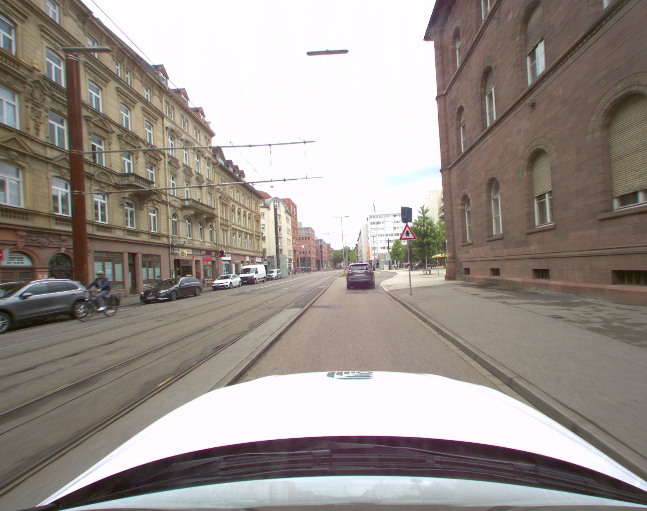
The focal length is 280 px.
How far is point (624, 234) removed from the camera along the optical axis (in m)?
6.43

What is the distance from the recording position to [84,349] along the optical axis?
6.35 meters

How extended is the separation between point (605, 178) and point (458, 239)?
32.6 feet

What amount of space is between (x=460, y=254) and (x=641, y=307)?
1139cm

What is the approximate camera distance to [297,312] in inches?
362

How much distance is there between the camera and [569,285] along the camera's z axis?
797 centimetres

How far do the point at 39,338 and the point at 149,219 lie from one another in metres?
19.3

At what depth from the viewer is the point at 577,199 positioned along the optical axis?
25.7 ft

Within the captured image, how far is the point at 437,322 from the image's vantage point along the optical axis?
21.6 feet

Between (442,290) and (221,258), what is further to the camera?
(221,258)

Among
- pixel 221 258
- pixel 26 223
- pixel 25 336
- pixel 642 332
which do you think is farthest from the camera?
pixel 221 258

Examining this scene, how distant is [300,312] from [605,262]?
28.1 feet

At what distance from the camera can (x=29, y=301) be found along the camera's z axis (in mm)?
10964

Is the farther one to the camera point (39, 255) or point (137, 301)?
point (137, 301)

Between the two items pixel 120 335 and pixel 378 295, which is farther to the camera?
pixel 378 295

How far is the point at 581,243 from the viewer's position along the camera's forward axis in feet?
25.3

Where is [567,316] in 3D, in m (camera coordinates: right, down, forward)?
(4.98, 1.23, 5.35)

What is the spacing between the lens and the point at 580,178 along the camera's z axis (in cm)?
768

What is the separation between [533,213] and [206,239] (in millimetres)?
32455

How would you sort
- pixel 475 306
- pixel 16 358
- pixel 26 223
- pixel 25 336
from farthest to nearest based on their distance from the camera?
pixel 26 223
pixel 25 336
pixel 475 306
pixel 16 358

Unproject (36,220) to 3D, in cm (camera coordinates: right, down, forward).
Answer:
(-1504, -179, 1631)

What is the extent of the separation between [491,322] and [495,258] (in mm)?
8002

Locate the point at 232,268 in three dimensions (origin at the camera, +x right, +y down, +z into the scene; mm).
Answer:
(-12566, 1829, 40985)
